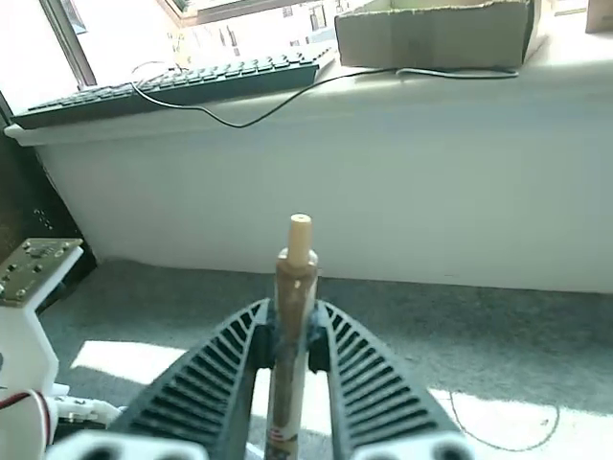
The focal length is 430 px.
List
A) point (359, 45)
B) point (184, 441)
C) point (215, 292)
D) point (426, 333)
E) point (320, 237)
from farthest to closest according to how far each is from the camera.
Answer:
point (215, 292) → point (320, 237) → point (426, 333) → point (359, 45) → point (184, 441)

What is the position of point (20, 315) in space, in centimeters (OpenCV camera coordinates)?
(-12.4, 3.6, 18.0)

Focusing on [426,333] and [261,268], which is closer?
[426,333]

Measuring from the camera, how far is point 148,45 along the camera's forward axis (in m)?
0.924

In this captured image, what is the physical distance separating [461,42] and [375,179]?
17.3cm

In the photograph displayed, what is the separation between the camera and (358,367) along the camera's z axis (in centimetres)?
9.8

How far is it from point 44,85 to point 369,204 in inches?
23.16

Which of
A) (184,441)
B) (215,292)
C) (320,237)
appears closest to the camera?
(184,441)

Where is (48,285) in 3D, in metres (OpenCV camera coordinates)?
(-0.116, 0.024, 0.187)

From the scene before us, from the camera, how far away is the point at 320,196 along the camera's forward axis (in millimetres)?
552

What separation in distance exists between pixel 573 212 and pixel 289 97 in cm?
31.9

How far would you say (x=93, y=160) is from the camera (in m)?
0.664

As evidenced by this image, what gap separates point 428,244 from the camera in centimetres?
53.5

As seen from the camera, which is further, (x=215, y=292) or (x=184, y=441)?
(x=215, y=292)

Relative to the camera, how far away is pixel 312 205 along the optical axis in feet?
1.848

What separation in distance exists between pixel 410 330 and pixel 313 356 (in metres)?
0.410

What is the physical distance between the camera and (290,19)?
916 mm

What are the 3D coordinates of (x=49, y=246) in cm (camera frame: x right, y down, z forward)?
(-12.5, 0.8, 20.3)

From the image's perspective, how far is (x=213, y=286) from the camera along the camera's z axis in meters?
0.670

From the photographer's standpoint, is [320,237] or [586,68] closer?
[586,68]

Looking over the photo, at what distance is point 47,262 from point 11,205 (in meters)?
0.624

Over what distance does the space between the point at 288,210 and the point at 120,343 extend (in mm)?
301

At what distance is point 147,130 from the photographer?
0.551 m
